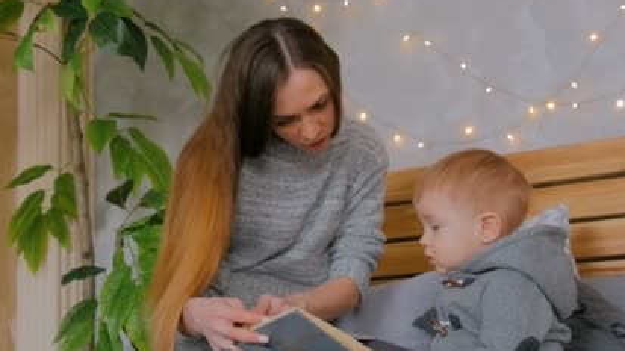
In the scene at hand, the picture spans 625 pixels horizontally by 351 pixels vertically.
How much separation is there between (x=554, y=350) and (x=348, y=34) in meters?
1.28

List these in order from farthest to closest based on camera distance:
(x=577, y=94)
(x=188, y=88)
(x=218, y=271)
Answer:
(x=188, y=88) > (x=577, y=94) > (x=218, y=271)

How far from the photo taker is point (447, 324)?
155 cm

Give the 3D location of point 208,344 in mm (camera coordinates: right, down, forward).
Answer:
(-157, 254, 1754)

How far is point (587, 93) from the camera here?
229 centimetres

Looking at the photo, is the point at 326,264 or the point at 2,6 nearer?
the point at 326,264

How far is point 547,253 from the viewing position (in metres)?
1.48

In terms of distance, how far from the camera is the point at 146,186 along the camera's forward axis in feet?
9.40

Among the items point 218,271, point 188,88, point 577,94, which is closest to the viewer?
point 218,271

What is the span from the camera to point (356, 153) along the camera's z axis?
196cm

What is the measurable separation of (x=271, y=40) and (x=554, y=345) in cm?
64

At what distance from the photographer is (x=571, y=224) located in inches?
85.3

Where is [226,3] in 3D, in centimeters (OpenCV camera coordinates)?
(-21, -41, 280)

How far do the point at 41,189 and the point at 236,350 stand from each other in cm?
124

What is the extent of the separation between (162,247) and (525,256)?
59cm

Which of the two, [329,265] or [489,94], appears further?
[489,94]

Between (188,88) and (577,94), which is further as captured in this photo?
(188,88)

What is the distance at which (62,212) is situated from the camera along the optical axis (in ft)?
8.50

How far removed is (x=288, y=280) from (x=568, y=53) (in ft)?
2.66

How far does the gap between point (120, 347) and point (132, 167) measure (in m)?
0.38

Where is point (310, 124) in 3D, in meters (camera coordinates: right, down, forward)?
(0.00, -0.08, 1.76)

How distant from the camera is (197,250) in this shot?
1733 mm

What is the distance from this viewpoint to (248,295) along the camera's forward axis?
5.93ft
